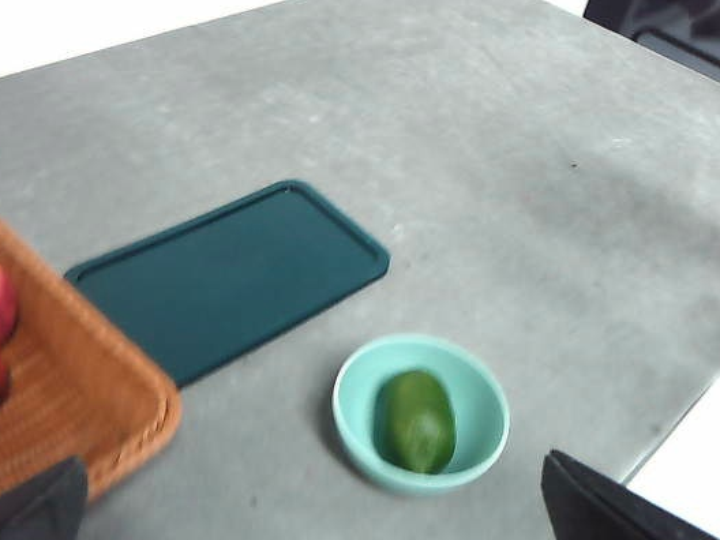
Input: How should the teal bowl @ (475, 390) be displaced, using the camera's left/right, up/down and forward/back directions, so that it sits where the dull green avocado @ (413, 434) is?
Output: 0.050 m left; 0.027 m down; 0.031 m back
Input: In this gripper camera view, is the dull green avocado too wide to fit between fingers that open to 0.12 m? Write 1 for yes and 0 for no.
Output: 0
